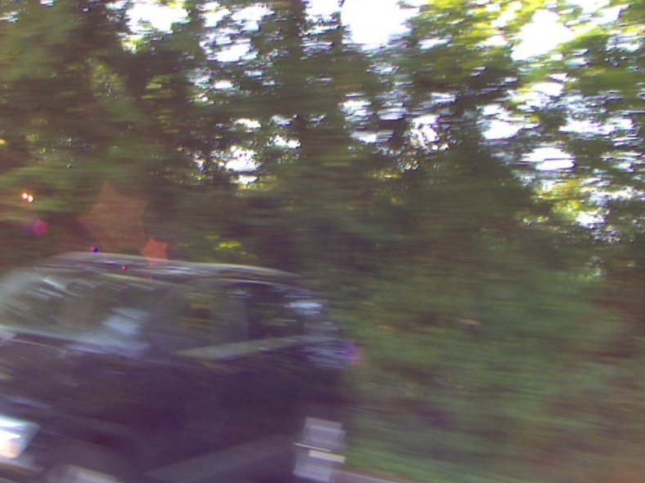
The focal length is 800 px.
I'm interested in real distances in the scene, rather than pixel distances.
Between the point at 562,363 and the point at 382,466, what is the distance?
2.00m

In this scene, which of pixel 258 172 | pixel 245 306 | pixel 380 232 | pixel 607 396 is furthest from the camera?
pixel 258 172

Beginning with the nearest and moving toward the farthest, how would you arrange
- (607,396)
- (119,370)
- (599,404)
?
(119,370) → (599,404) → (607,396)

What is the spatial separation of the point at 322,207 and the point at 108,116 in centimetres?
363

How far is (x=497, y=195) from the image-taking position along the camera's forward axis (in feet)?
29.5

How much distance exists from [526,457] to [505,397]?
1100 mm

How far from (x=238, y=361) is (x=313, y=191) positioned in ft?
10.7

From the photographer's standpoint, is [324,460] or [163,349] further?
[324,460]

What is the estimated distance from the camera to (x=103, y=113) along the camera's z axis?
10453mm

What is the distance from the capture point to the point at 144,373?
159 inches

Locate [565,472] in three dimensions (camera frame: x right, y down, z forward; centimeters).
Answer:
(191, 178, 658)

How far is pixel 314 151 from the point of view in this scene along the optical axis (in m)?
8.90

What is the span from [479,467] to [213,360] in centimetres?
310

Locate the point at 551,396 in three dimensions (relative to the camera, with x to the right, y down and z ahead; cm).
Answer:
(204, 135, 750)

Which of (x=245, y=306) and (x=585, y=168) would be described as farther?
(x=585, y=168)

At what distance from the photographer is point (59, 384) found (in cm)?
364

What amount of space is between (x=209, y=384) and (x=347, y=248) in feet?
14.9

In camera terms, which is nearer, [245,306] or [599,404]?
[245,306]

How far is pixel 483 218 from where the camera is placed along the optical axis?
26.6 ft

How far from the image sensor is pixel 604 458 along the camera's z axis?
7.75 m

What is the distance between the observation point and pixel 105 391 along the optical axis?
3750 mm

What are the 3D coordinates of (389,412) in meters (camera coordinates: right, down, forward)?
(0.69, 1.74, 8.57)

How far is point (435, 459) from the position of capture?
687 cm
